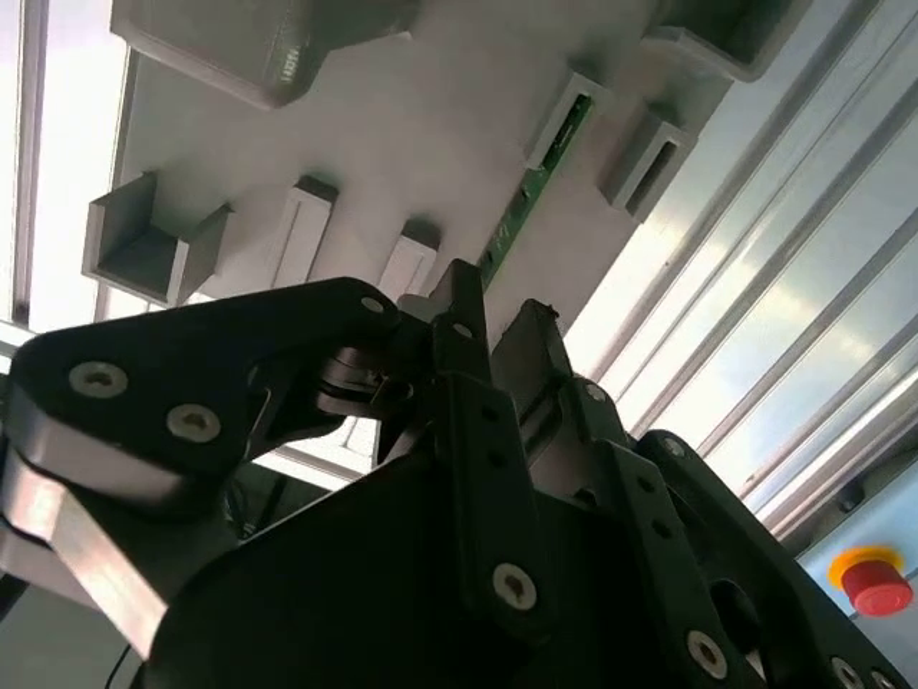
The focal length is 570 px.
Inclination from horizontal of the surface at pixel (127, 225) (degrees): 87
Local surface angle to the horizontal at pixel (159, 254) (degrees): 81
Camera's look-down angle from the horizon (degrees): 58
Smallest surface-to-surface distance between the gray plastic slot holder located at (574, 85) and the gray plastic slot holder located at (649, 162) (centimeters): 2.1
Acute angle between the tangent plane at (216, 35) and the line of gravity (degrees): 88
